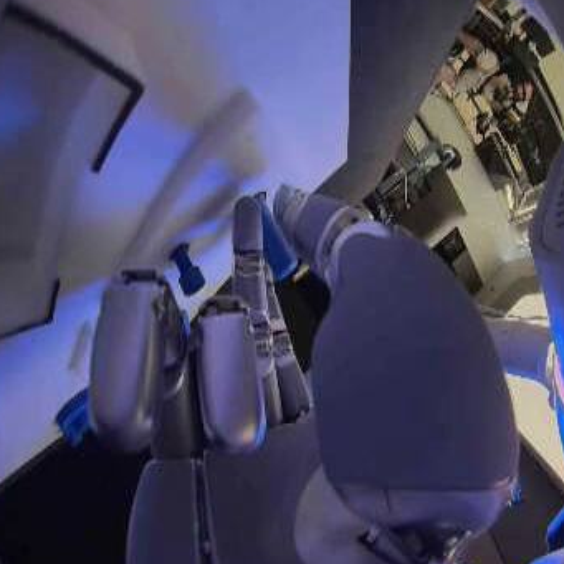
Input: Estimate depth: the spot at pixel (331, 114). Tell me briefly.
Output: Looks like 4.8 inches.
Input: For this image, determine the depth of the spot at pixel (290, 52). Tell me briefly.
Output: It's roughly 2.6 inches from the lens.
Input: Relative to the spot at pixel (242, 134), how far back does the spot at pixel (497, 232) sit? Tell me briefly.
Output: The spot at pixel (497, 232) is farther by 67.2 inches.
Input: what is distance of the spot at pixel (210, 146) to the camera
Tell me briefly.
Output: I'd say 3.1 inches.
Input: How do the spot at pixel (387, 85) and the spot at pixel (468, 141) compare, which is closer to the camera? Tell me briefly.
Output: The spot at pixel (387, 85).
